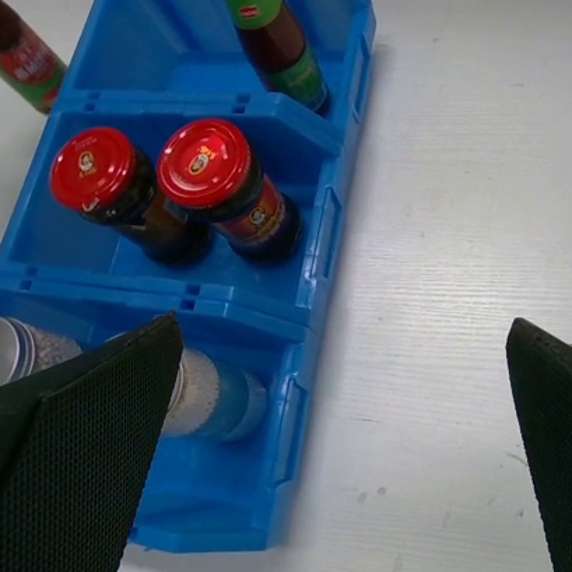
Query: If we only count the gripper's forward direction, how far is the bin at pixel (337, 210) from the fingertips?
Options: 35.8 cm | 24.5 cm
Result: 24.5 cm
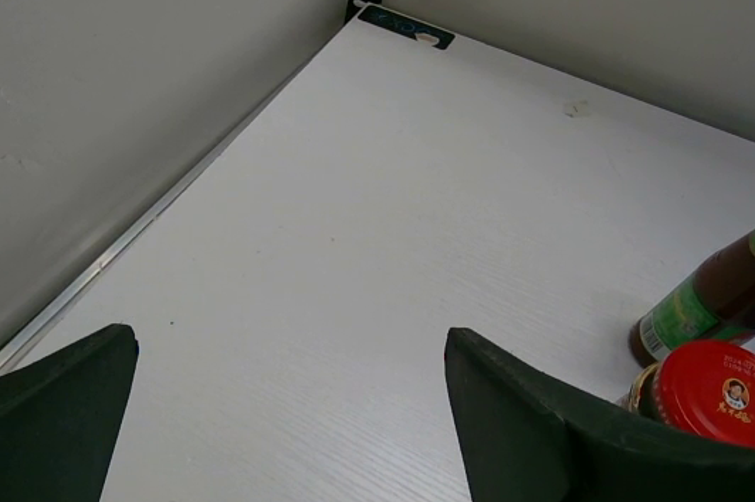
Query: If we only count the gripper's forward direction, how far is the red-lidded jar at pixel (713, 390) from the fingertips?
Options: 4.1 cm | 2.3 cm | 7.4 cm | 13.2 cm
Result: 4.1 cm
